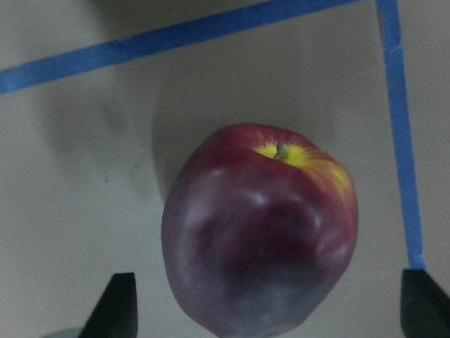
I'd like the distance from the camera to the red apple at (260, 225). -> It's about 0.147 m away.
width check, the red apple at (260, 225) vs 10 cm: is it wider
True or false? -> False.
